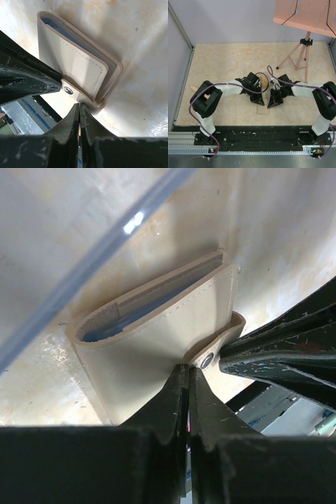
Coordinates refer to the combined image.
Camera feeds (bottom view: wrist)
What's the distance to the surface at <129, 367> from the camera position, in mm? 125
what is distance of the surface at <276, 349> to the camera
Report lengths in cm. 13.4
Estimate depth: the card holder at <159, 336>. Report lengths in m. 0.123
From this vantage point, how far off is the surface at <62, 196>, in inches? 3.4
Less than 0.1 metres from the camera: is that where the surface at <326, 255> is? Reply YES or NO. NO
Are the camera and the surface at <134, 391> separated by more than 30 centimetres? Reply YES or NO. NO
